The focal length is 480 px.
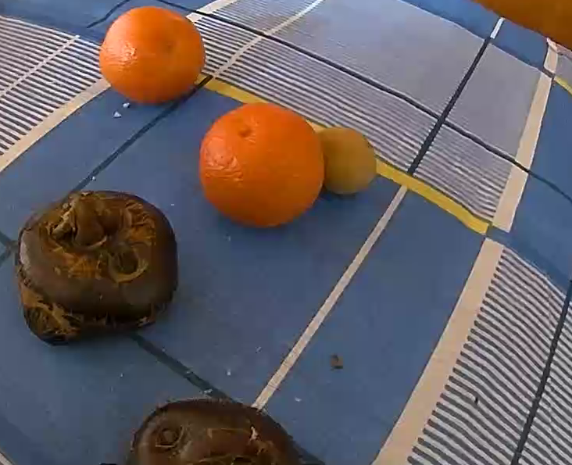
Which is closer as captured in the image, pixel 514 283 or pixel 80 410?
pixel 80 410

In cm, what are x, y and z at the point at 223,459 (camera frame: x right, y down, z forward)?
(-1.3, 4.8, 9.3)

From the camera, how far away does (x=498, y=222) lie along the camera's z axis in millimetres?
176

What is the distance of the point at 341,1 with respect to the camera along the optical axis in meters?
0.26

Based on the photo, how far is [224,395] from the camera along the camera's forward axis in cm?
12.3

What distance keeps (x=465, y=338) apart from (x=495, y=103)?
0.14 meters

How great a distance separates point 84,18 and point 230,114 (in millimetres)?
143

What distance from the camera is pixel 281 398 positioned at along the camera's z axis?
12.5 centimetres

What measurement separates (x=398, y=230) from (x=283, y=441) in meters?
0.09

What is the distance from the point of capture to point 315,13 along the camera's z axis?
250mm

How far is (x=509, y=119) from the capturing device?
21.8 centimetres

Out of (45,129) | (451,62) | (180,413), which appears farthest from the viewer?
(451,62)

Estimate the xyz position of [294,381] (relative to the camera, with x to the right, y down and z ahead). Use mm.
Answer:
(3, 41, 129)

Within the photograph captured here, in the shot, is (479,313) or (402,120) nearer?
(479,313)

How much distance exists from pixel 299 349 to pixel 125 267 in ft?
0.18

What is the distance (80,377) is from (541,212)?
0.607 feet

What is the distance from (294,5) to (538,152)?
0.15 meters

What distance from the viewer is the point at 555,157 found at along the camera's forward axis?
0.685 ft

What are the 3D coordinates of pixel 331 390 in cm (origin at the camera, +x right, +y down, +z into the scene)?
(1.3, 4.3, 12.8)

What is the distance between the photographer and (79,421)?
0.11m

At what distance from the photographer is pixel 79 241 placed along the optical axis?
11.9cm

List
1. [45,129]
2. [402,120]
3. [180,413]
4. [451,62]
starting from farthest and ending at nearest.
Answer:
[451,62], [402,120], [45,129], [180,413]

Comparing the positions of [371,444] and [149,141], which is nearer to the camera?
[371,444]
